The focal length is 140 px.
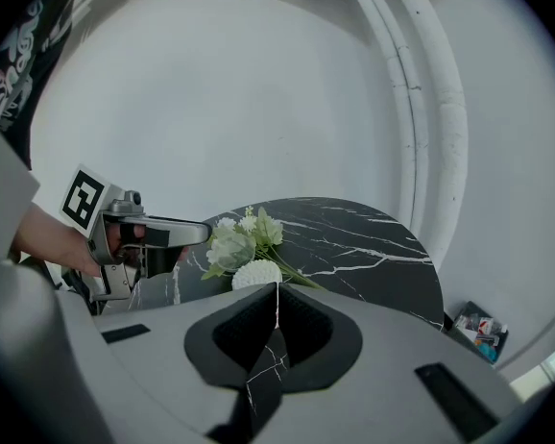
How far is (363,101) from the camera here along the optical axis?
1.771ft

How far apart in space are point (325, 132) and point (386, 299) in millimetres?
699

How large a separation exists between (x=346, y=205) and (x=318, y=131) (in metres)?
0.400

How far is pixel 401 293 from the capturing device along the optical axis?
5.81 inches

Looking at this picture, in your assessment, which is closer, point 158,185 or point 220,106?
point 220,106

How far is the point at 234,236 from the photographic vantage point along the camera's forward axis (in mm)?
280

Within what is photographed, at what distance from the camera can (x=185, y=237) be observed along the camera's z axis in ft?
0.500

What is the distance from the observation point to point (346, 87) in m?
0.515

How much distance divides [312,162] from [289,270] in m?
0.570

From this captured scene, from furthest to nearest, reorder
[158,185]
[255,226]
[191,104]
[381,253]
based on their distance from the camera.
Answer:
[158,185]
[191,104]
[255,226]
[381,253]

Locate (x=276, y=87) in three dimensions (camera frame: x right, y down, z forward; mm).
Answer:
(-9, -607, 514)

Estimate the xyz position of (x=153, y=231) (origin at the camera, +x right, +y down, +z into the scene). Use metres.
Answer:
(-0.130, 0.011, 0.126)

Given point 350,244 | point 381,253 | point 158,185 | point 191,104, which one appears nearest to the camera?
point 381,253

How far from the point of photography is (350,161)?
0.658 m

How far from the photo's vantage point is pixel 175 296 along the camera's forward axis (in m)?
0.229

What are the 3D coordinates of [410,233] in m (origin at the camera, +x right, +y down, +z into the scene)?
(0.280, 0.026, 0.242)

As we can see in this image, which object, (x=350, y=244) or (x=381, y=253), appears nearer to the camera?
(x=381, y=253)

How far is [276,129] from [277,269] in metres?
0.640

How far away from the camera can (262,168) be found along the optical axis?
653 millimetres

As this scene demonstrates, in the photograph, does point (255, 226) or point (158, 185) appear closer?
point (255, 226)

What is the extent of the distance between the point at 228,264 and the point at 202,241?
0.097m

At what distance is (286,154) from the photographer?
2.084ft

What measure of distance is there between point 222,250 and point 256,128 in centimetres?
57.5
